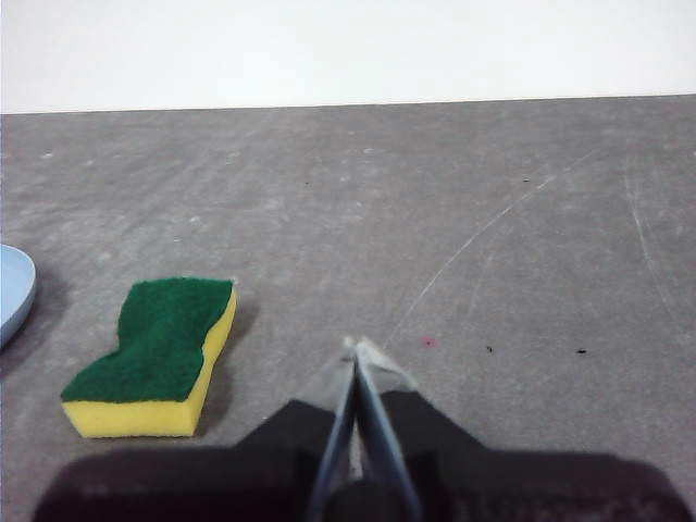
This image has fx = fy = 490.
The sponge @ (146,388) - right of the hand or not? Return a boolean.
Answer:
False
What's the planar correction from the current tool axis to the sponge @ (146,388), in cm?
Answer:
Left: 10.6 centimeters, down: 7.8 centimeters
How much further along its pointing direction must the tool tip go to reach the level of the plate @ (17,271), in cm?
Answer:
23.2 centimeters
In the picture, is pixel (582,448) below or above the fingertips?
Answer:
Below
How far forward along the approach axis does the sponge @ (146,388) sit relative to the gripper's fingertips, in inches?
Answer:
3.6 inches
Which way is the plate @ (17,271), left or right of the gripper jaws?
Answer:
Left
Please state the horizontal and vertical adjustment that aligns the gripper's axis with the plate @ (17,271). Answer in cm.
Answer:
Left: 25.8 centimeters, down: 7.2 centimeters
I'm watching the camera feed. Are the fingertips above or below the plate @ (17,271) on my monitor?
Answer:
Below
